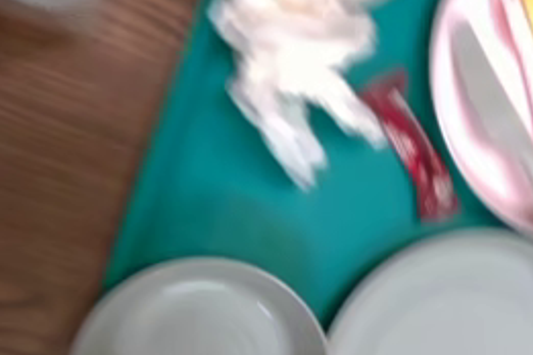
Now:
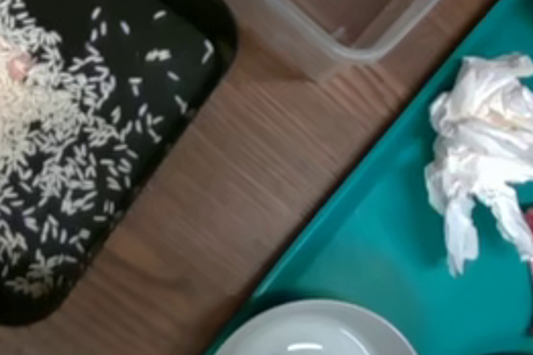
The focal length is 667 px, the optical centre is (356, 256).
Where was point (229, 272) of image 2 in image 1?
[76, 269]
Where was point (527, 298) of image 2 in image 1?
[403, 182]
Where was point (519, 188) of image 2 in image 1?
[344, 70]
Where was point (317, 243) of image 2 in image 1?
[153, 206]
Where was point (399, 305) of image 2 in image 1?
[268, 236]
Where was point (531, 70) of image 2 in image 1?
out of view
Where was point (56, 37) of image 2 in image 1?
out of view
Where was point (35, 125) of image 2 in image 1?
out of view
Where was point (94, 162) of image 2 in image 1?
out of view
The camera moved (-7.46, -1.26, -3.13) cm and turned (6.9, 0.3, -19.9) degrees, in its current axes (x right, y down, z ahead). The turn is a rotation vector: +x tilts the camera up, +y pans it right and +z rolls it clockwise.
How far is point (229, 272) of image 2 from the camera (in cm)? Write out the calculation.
Same point in image 1: (76, 269)
Lens distortion: small
Corrected for the turn = (76, 269) rotated by (-6.9, -0.3, 19.9) degrees = (70, 251)
Parallax in x = 70 - 229 = -159 px
Pixels from centre = 70 - 356 = -286 px
Depth = (focal length * move right - pixels from centre * move ahead) / parallax = (667 * (-7.46) - (-286) * (-3.13)) / (-159) = (-4975.82 - 895.18) / (-159) = -5871 / (-159) = 36.9 cm
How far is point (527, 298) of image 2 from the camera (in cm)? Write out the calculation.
Same point in image 1: (403, 182)
Lens distortion: small
Corrected for the turn = (403, 182) rotated by (-6.9, -0.3, 19.9) degrees = (408, 281)
Parallax in x = 408 - 527 = -119 px
Pixels from centre = 408 - 356 = 52 px
Depth = (focal length * move right - pixels from centre * move ahead) / parallax = (667 * (-7.46) - 52 * (-3.13)) / (-119) = (-4975.82 - (-162.76)) / (-119) = -4813.06 / (-119) = 40.4 cm
